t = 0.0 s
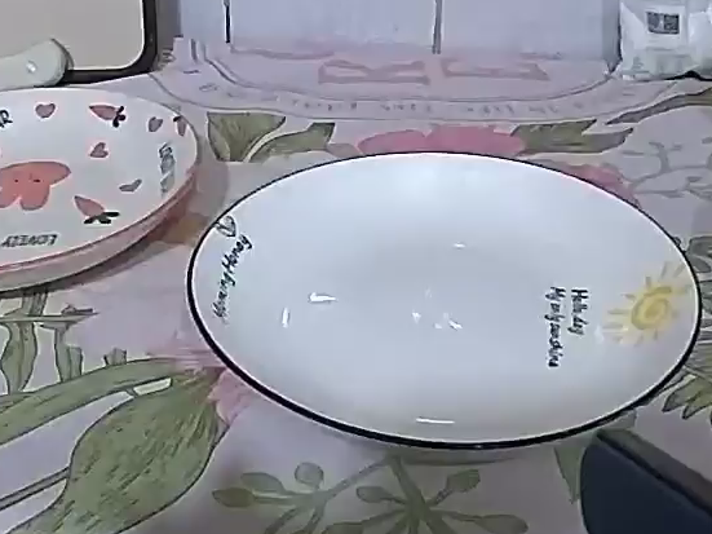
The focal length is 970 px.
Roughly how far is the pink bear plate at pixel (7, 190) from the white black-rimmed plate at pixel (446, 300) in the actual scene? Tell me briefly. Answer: approx 24.0 cm
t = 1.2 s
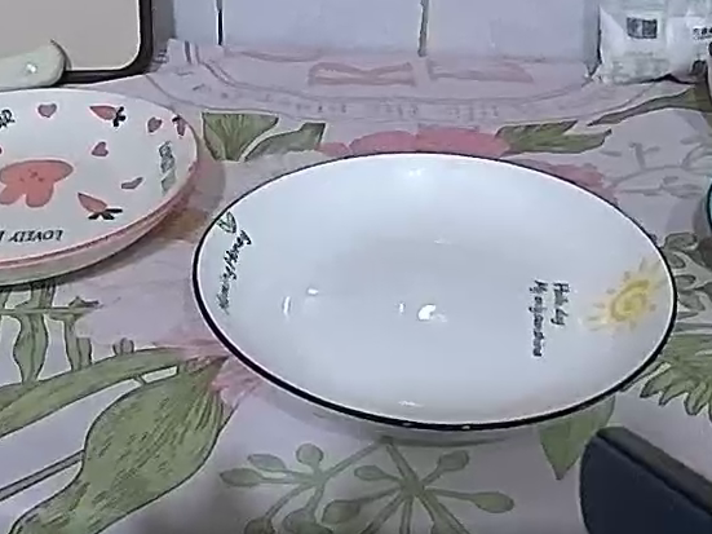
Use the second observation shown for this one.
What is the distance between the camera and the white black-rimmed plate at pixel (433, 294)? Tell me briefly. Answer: Maybe 42.3 cm.
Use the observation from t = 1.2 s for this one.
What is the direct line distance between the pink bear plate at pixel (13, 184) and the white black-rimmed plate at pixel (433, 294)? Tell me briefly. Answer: About 24.2 cm apart.
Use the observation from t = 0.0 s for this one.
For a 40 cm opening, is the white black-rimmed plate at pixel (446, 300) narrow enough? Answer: Yes.
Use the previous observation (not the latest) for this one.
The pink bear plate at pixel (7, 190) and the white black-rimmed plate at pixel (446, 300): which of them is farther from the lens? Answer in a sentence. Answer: The pink bear plate is more distant.
